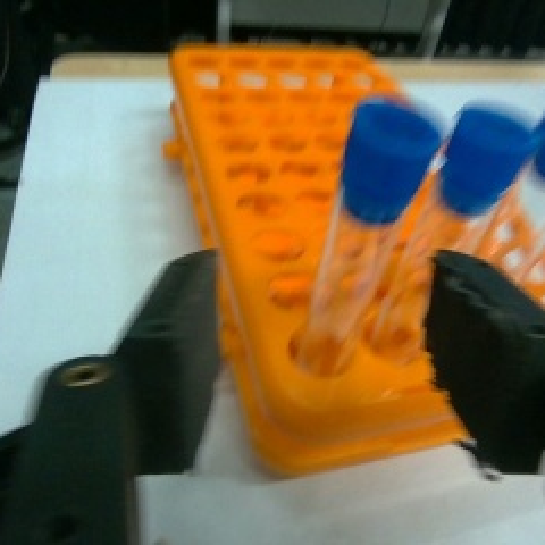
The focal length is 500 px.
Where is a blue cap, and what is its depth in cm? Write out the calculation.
Location: (393, 139)
Opposite edges: (354, 213), (407, 108)
Span in the image = √((407 - 354)² + (213 - 108)²) = 118 px
Actual span ≈ 2.1 cm
Distance = focal length × actual span / span in the image = 500 × 2.1 / 118 = 8.9 cm
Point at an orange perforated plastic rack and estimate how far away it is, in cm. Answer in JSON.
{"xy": [266, 98], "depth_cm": 25.5}
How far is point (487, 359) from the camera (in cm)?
7.7
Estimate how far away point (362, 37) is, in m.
2.125
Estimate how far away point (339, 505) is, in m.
0.155
